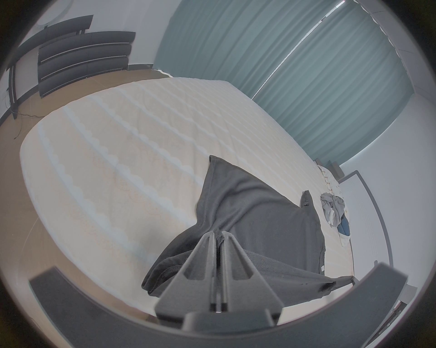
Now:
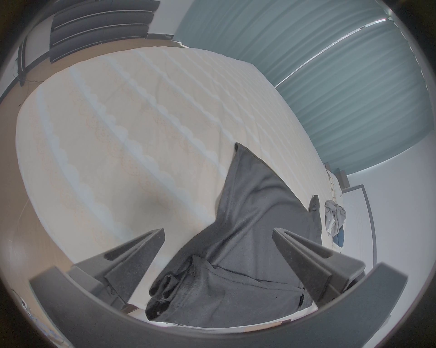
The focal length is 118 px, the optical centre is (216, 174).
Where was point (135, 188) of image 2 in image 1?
[126, 200]
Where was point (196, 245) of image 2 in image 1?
[179, 243]
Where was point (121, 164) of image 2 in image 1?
[115, 183]
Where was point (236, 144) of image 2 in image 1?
[210, 156]
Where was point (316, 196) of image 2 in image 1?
[307, 191]
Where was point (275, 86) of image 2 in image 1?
[252, 96]
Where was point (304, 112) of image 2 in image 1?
[284, 115]
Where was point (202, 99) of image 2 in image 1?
[177, 124]
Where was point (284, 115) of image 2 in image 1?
[262, 122]
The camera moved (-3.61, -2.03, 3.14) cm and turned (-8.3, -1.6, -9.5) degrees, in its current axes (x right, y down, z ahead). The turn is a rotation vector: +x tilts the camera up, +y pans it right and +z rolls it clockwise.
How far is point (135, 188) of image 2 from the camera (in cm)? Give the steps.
In image 1: (126, 200)
Lens distortion: too large to triangulate
Estimated depth ≈ 11.5 cm
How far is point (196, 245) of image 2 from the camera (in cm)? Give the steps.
In image 1: (179, 243)
Lens distortion: too large to triangulate
Estimated depth ≈ 12.3 cm
